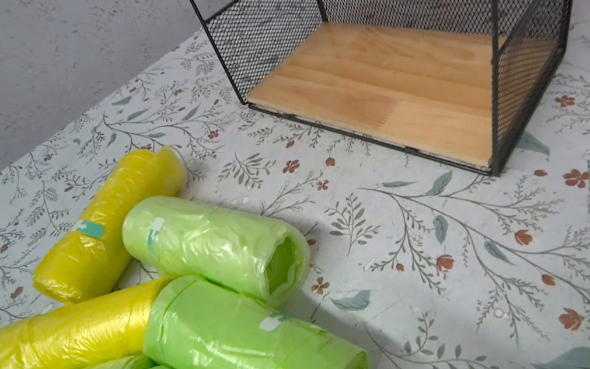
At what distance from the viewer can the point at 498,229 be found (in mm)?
248

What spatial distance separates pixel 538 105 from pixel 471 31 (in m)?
0.14

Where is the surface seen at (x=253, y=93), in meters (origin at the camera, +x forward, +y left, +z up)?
(0.466, 0.043, 0.097)

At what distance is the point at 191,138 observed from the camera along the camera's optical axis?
0.48 m

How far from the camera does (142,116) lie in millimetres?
560

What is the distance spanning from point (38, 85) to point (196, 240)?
1.731 ft

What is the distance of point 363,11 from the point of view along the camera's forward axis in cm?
52.9

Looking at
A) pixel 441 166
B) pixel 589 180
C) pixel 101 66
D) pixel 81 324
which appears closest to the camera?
pixel 589 180

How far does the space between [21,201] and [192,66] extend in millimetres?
265

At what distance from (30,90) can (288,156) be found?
485 mm

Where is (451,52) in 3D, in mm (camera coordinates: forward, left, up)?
(372, -157, 123)

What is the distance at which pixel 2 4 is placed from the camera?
0.61m

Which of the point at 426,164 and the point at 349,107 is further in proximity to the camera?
the point at 349,107

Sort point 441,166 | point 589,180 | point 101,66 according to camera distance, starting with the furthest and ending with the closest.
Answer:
1. point 101,66
2. point 441,166
3. point 589,180

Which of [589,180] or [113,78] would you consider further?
[113,78]

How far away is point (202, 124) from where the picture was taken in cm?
48.9

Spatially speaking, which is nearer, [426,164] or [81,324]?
[81,324]

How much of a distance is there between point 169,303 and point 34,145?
0.56 m

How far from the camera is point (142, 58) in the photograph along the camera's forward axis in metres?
0.74

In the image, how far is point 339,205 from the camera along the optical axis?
12.60 inches

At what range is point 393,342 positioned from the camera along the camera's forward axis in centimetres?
23.0

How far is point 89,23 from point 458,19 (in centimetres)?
56.4

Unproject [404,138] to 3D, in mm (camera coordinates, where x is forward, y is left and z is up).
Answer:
(320, -94, 36)
